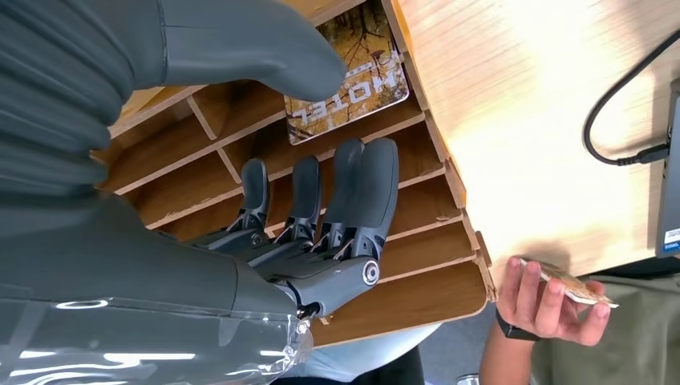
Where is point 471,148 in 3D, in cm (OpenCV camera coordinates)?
(10.9, -3.6, 29.9)

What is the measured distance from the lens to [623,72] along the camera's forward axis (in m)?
0.25

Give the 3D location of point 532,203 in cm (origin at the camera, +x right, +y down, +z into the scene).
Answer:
(18.7, 1.2, 34.7)

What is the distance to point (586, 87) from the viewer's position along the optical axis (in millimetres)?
255

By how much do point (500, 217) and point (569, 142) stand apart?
0.10m

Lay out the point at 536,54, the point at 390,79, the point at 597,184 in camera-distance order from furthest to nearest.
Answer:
the point at 597,184, the point at 536,54, the point at 390,79

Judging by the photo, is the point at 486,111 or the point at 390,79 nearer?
the point at 390,79

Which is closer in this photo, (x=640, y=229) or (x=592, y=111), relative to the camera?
(x=592, y=111)

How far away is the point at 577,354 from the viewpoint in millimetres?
608

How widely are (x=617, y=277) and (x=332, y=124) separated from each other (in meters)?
0.65

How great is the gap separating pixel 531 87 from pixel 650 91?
0.09 m

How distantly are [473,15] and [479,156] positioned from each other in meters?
0.12

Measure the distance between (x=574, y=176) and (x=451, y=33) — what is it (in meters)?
0.19

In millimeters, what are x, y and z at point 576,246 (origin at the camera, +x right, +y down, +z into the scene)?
(265, 62, 398)

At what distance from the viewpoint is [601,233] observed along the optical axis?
0.38 meters

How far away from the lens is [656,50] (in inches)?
9.16

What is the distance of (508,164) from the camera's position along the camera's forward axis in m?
0.31

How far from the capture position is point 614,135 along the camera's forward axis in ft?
0.94

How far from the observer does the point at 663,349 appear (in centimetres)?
56.1

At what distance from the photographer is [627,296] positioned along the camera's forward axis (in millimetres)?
591

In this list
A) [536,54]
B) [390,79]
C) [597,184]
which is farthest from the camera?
[597,184]

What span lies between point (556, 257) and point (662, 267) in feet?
1.07
